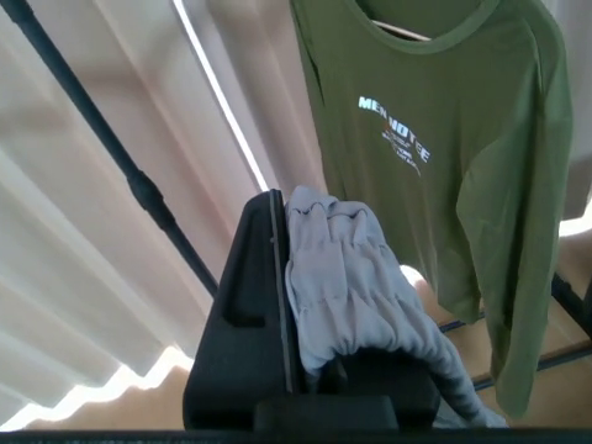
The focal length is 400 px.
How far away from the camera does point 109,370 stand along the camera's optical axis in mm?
1172

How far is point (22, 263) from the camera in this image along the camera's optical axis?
2.629ft

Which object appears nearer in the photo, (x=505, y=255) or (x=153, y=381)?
(x=505, y=255)

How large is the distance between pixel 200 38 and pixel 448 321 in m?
0.938

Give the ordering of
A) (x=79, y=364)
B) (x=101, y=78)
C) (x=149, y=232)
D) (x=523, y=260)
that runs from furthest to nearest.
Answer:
(x=79, y=364) > (x=149, y=232) > (x=101, y=78) > (x=523, y=260)

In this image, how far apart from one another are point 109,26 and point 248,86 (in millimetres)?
230

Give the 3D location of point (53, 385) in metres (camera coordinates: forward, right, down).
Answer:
(1.150, -0.748, 0.506)

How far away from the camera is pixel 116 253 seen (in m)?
0.849

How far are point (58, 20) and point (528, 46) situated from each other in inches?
21.96

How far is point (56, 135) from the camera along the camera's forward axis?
0.617m

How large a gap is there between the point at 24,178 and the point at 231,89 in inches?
15.94

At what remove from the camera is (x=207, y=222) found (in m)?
0.840

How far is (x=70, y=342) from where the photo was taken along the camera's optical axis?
1.026m

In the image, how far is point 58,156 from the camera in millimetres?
650

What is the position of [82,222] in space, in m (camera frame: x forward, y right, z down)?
(0.769, -0.435, 0.001)

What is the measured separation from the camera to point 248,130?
28.66 inches

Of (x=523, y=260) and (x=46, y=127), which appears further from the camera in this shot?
(x=46, y=127)

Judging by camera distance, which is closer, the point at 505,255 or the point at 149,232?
the point at 505,255

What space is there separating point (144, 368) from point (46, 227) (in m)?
0.656

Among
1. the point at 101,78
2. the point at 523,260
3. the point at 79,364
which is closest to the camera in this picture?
the point at 523,260

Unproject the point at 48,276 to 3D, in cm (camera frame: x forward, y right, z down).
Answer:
(84.9, -56.2, 12.5)

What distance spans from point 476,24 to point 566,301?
1.005 metres

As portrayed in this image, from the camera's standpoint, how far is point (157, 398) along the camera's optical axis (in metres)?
1.210
